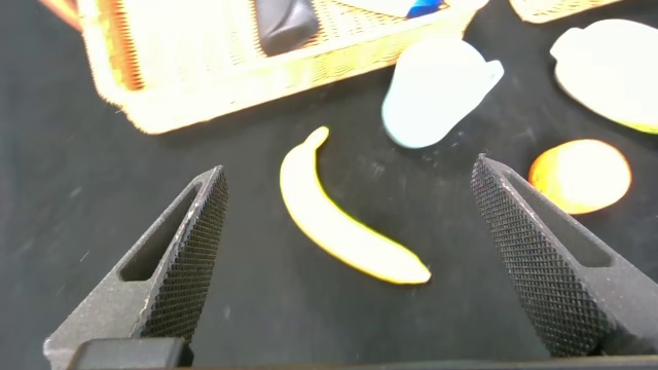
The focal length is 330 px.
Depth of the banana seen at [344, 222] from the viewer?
Roughly 31 centimeters.
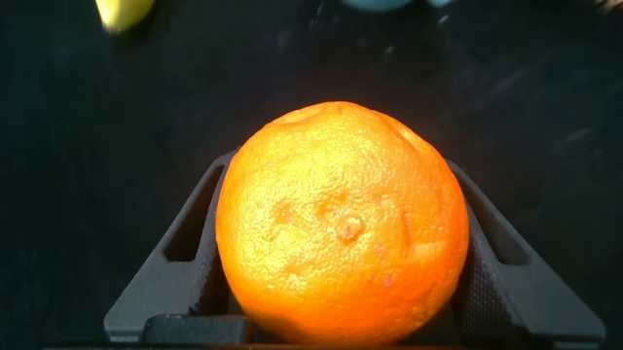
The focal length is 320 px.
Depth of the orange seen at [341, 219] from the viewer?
Roughly 7 centimeters.
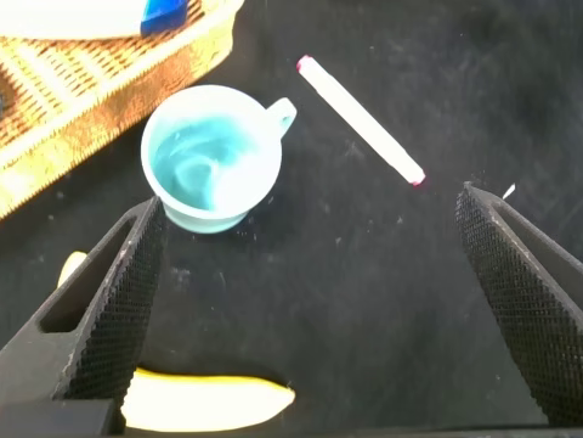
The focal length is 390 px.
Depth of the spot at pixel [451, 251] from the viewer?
Roughly 36 centimeters.
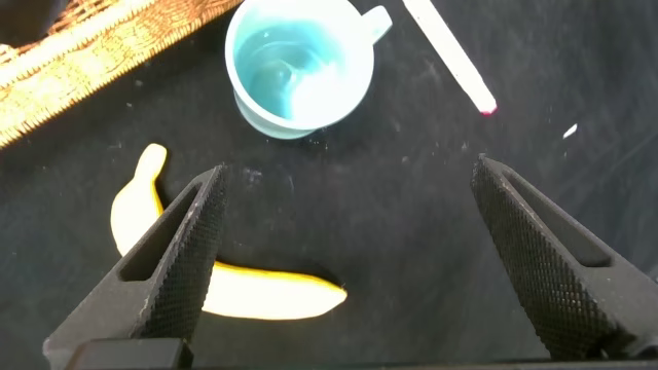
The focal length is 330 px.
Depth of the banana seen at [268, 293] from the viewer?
Roughly 24 centimeters.
